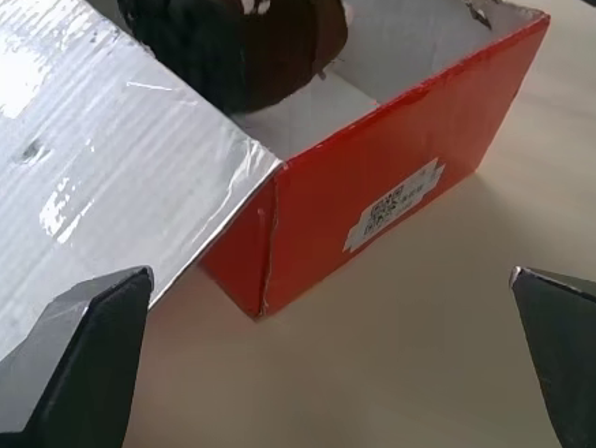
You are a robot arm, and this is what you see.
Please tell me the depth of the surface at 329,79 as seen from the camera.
0.245 metres or so.
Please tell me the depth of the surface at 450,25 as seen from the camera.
0.195 metres or so.
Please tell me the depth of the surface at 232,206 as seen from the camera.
0.111 metres or so.
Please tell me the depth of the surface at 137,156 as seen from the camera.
0.123 metres or so.
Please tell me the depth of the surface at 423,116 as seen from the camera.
0.151 metres or so.
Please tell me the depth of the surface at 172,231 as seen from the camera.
0.113 metres or so.
